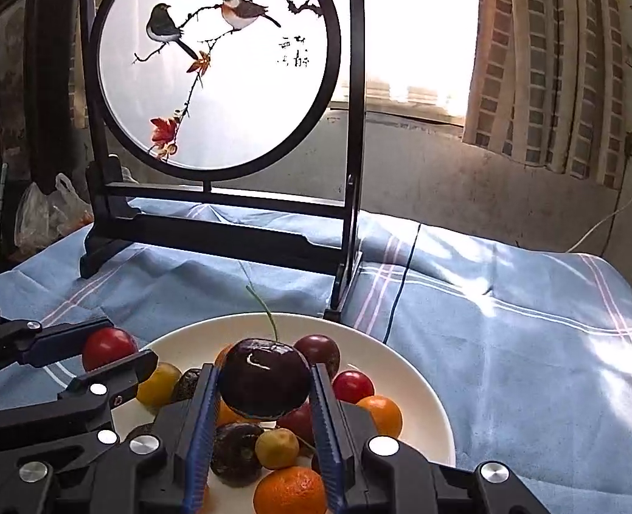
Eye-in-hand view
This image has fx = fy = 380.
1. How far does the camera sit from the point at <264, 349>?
roughly 12.0 centimeters
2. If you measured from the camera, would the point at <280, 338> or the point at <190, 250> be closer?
the point at <280, 338>
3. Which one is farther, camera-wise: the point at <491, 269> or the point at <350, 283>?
the point at <491, 269>
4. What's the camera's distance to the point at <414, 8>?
roughly 84.5 centimeters
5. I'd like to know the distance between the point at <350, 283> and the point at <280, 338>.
roughly 12.3 centimeters
